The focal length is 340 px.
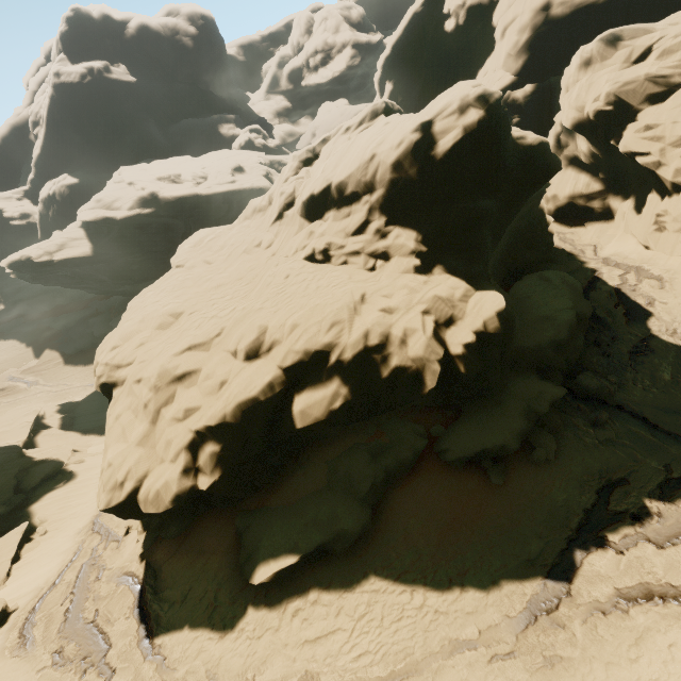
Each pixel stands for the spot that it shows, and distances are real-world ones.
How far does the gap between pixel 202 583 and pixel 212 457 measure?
4.35 metres

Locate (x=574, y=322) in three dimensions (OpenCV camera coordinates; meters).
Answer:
(10.08, -0.76, 14.70)

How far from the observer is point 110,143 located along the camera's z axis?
209 feet

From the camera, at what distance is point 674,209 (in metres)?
17.7

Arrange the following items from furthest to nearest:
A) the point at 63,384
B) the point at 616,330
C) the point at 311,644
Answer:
the point at 63,384
the point at 616,330
the point at 311,644

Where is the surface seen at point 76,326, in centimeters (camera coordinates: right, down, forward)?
(-4293, -233, 5528)

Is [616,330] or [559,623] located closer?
[559,623]

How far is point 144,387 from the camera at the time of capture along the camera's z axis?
43.9 feet

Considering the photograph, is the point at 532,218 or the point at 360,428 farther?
the point at 532,218

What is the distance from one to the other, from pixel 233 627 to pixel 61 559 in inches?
524

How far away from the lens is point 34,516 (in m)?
21.8

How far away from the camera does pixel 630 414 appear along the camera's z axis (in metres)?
12.3

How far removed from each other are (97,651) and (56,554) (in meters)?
9.88

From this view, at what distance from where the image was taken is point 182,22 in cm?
7362

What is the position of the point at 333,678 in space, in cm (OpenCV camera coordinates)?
(-18, 867, 874)

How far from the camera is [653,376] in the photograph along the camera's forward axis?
13.3 metres

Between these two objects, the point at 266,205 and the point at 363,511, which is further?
the point at 266,205

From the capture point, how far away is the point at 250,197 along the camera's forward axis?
44.3m

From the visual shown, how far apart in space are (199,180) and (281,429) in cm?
4481

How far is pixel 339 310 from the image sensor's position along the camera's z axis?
11727 millimetres

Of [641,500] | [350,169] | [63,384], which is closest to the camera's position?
[641,500]

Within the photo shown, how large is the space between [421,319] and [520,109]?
29155 millimetres

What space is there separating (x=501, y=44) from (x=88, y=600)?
4653 cm
